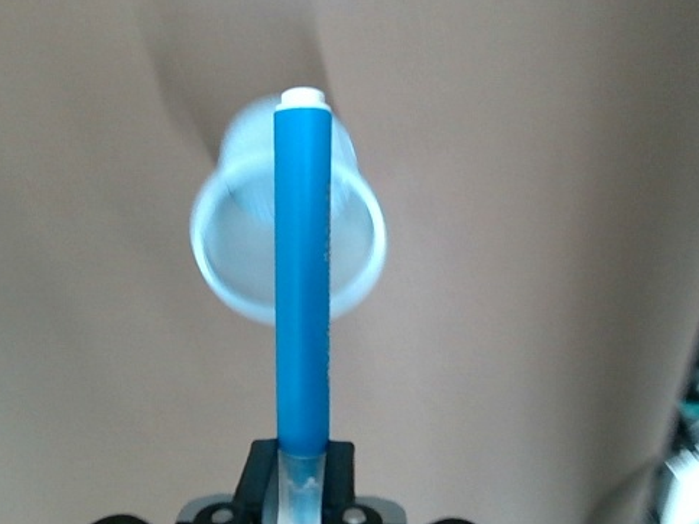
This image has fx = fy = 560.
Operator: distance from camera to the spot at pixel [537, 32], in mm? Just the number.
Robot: 313
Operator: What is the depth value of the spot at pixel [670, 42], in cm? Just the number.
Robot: 32.2
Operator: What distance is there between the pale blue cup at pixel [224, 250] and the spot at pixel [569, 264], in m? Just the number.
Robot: 0.246
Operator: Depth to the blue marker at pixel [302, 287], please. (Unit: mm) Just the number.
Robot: 136
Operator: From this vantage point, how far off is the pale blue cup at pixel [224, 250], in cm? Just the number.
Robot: 28.8
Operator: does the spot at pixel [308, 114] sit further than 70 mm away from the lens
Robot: Yes
